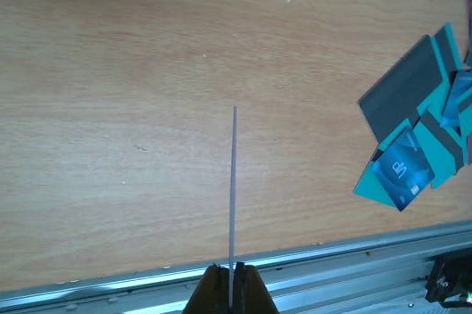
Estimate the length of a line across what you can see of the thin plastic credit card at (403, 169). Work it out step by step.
Physical size: about 5.3 cm
Endpoints: (384, 189), (422, 151)
Size in the image = sqrt((422 - 384)^2 + (189 - 151)^2) = 54 px
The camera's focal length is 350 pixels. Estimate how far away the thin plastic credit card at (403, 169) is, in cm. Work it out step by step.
Depth = focal length * physical size / size in the image = 350 * 5.3 / 54 = 34.4 cm
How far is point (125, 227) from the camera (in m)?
0.243
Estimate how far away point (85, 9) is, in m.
0.185
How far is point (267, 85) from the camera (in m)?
0.247
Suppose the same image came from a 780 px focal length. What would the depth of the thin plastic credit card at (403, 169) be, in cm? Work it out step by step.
Depth = focal length * physical size / size in the image = 780 * 5.3 / 54 = 76.6 cm
